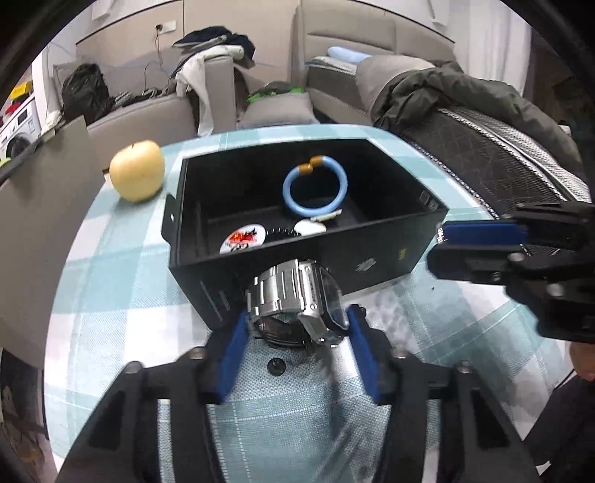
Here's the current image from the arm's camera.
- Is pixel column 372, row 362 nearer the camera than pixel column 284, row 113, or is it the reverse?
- pixel column 372, row 362
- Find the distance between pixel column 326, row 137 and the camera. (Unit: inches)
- 14.9 in
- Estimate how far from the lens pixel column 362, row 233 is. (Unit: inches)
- 4.6 in
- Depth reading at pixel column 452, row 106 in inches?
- 18.5 in
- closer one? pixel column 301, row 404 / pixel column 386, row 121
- pixel column 301, row 404
